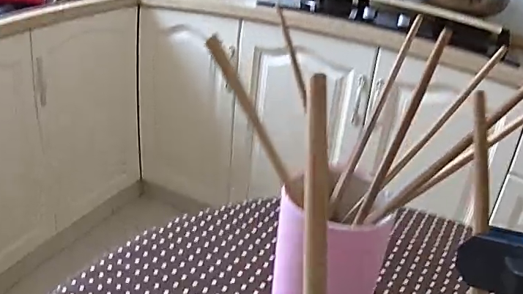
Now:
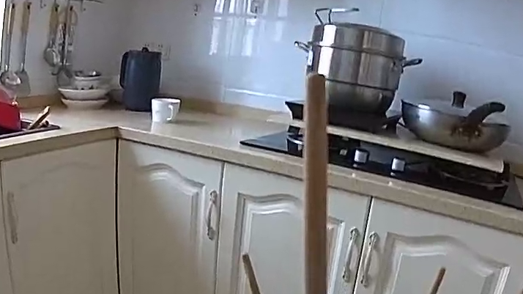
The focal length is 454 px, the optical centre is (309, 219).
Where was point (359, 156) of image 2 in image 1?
[367, 13]
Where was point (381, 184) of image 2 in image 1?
[387, 37]
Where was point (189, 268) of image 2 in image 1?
[208, 121]
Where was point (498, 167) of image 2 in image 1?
[497, 29]
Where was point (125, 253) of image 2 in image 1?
[146, 112]
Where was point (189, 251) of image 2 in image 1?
[208, 104]
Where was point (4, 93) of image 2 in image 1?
out of view
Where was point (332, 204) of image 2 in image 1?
[343, 54]
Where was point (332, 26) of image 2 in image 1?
out of view
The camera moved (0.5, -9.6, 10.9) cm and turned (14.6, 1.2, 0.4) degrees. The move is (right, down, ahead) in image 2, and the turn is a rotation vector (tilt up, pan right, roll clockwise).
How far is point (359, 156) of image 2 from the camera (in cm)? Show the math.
Same point in image 1: (367, 13)
Lens distortion: too large to triangulate
Depth by eye ~ 113.6 cm
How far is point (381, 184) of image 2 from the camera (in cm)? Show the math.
Same point in image 1: (387, 37)
Lens distortion: too large to triangulate
Depth by eye ~ 102.3 cm
